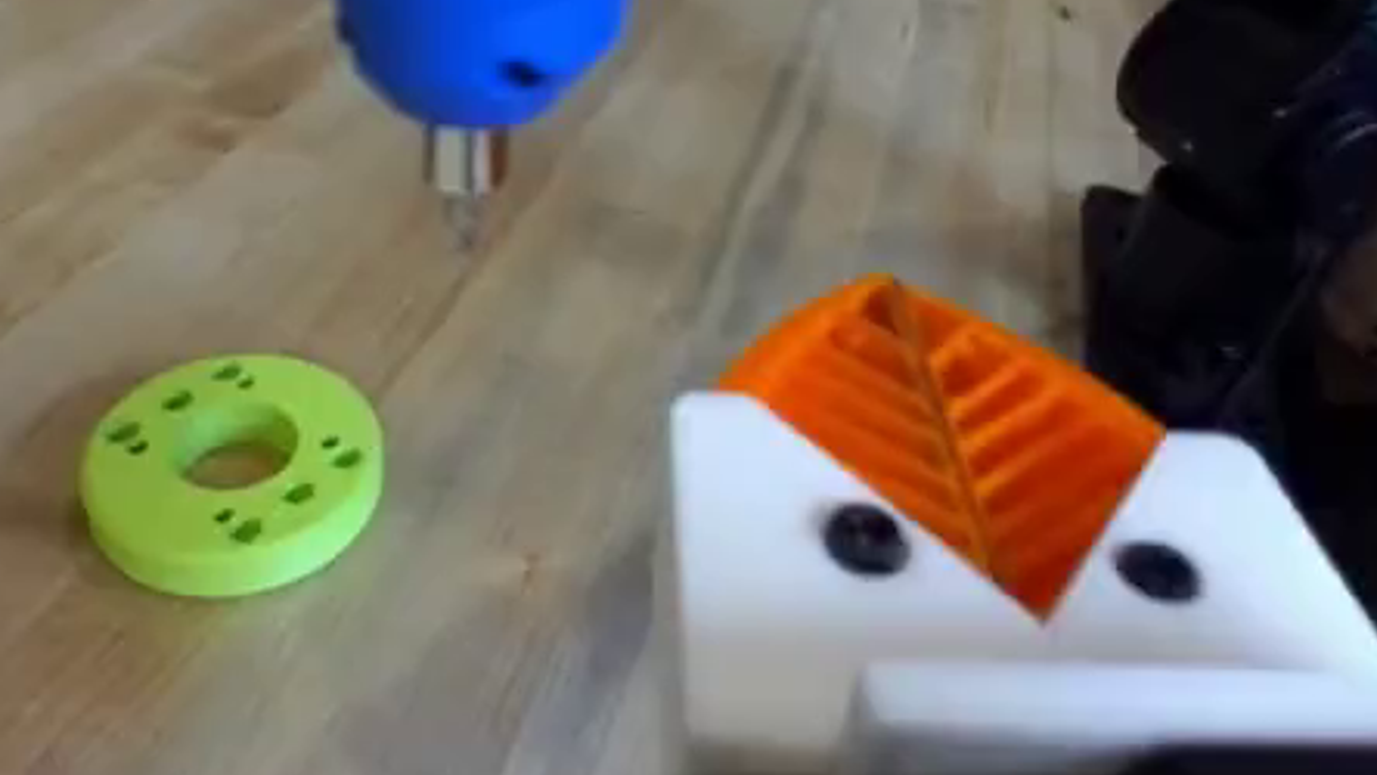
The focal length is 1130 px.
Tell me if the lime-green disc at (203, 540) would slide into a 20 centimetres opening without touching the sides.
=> Yes.
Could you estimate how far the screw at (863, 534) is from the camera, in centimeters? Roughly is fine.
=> 11 centimetres.
